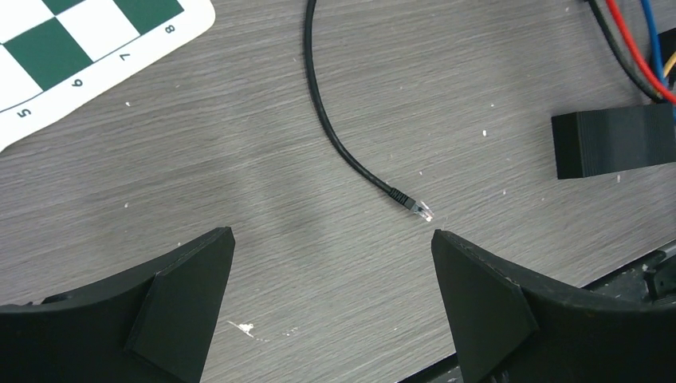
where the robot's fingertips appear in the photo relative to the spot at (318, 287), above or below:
above
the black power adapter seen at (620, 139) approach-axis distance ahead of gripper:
0.18m
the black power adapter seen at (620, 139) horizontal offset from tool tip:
right: 0.29m
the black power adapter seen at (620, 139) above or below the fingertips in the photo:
above
